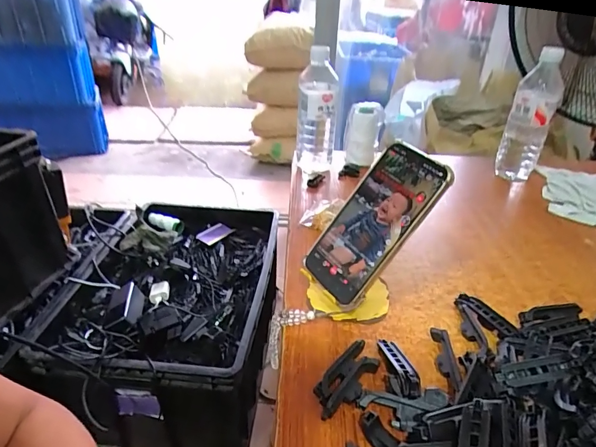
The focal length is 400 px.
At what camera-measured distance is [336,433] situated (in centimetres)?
31.8

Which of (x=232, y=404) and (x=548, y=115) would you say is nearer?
(x=548, y=115)

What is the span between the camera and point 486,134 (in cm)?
115.0

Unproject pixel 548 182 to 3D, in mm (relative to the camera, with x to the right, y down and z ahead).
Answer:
(460, -75, 734)

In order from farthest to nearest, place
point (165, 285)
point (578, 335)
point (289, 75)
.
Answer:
point (289, 75), point (165, 285), point (578, 335)

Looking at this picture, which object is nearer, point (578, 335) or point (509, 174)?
point (578, 335)

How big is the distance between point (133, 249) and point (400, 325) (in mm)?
795

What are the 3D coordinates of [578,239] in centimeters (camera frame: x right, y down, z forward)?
(41.7, 2.3, 59.4)

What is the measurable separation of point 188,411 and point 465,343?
830mm

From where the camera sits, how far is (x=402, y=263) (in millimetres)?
509

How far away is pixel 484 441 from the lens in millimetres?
274

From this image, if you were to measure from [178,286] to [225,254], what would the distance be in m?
0.159

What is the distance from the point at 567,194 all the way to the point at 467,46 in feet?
4.105

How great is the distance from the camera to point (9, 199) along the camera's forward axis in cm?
77.1

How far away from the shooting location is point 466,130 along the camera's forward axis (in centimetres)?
115.3

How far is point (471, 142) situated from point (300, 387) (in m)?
0.957

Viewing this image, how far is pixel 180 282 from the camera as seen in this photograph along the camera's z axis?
98.4cm

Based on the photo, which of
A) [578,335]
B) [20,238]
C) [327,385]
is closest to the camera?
[327,385]

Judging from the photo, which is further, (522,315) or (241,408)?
(241,408)

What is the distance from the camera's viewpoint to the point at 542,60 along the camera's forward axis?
0.707 m

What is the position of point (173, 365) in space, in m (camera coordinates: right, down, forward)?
(-0.223, 0.253, 0.712)

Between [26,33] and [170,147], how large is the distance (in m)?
0.904

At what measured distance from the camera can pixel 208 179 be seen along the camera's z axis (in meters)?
2.069
